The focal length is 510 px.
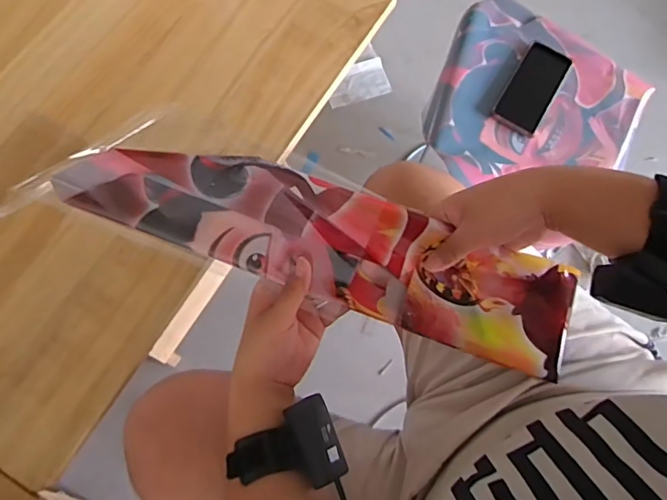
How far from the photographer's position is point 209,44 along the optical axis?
0.702 meters

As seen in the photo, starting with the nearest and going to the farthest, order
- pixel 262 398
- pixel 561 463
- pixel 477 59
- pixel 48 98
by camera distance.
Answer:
1. pixel 561 463
2. pixel 262 398
3. pixel 48 98
4. pixel 477 59

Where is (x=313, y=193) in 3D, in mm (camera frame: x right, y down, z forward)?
(-18, -51, 461)

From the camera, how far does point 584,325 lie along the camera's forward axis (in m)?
0.521

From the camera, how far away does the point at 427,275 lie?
0.497 m

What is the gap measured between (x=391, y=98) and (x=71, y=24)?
2.600ft

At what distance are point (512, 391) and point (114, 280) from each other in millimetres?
458

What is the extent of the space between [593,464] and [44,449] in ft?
1.812

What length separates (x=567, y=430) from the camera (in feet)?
1.314

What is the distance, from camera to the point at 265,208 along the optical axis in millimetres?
475

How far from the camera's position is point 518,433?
434 millimetres

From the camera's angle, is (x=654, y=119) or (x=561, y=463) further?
(x=654, y=119)

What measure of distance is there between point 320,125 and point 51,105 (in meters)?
0.708

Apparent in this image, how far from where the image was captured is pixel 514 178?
457 mm

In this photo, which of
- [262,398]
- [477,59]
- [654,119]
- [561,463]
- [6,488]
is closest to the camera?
[561,463]

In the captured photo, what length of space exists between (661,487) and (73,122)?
0.697m

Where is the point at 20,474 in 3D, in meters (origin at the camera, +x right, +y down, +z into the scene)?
(-0.342, 0.245, 0.565)

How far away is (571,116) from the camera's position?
813mm

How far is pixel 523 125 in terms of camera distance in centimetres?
78.2

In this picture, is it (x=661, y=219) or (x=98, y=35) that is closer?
(x=661, y=219)

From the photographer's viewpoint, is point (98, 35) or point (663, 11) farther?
point (663, 11)

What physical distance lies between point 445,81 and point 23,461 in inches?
30.33

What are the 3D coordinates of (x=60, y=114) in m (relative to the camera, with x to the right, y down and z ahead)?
(-0.343, -0.170, 0.649)
